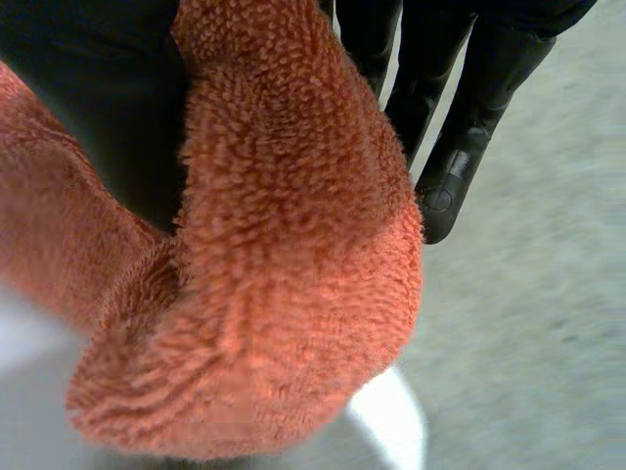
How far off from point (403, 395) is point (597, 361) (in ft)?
0.76

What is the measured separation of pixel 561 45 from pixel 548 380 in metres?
0.40

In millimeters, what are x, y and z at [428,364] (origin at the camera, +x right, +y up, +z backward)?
(161, -180, -520)

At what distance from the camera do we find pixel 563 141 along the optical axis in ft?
1.47

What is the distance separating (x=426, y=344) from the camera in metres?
0.52

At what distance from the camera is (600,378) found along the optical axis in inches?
17.87

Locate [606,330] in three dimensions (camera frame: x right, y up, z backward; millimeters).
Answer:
(349, -116, -448)

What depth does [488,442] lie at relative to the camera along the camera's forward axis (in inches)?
19.75

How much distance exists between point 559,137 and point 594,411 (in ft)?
1.08

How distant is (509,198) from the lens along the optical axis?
47.2 cm

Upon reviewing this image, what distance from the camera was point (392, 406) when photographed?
0.46m

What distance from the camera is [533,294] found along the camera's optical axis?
0.47 meters

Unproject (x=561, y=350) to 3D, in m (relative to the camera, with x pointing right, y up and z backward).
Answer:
(0.307, -0.144, -0.465)

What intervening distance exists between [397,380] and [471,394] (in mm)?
97

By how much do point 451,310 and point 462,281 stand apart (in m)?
0.04

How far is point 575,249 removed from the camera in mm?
452

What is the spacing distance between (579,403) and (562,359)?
0.06m

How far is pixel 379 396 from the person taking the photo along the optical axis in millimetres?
442
